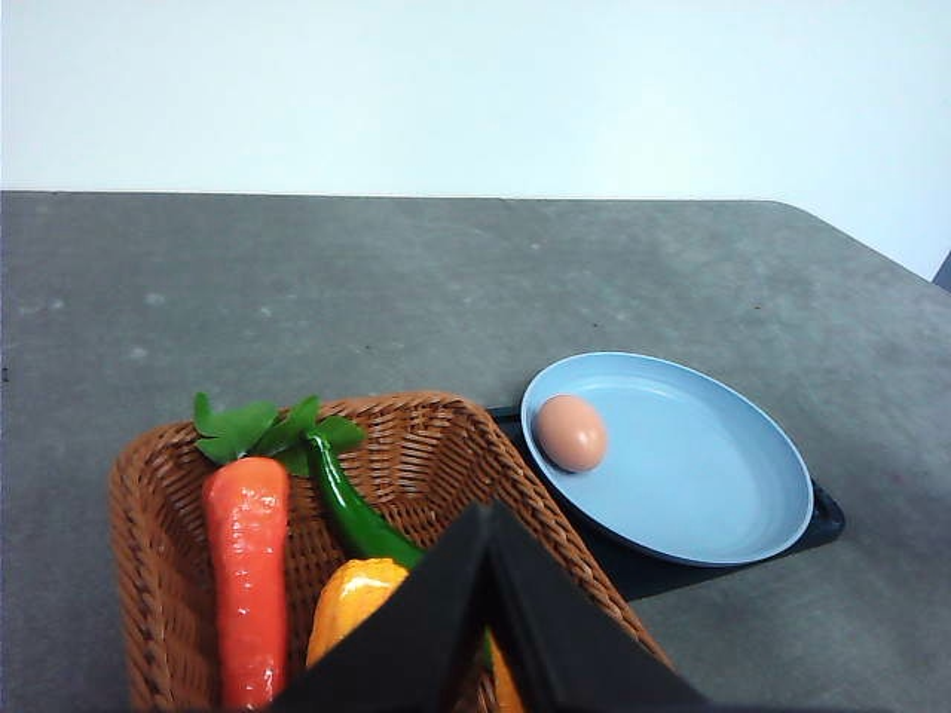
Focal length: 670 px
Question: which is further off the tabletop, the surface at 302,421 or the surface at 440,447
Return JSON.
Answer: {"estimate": "surface at 302,421"}

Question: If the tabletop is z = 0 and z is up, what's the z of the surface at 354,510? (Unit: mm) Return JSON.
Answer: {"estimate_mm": 44}

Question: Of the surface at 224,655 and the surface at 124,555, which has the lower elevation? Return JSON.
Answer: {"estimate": "surface at 224,655"}

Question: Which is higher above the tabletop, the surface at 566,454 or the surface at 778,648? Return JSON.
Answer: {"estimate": "surface at 566,454"}

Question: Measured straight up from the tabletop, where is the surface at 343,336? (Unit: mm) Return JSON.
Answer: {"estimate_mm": 0}

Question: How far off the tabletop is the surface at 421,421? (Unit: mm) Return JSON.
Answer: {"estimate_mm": 53}

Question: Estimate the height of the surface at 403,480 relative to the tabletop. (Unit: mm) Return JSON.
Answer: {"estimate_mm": 19}

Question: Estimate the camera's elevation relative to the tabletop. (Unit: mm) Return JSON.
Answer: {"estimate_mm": 310}

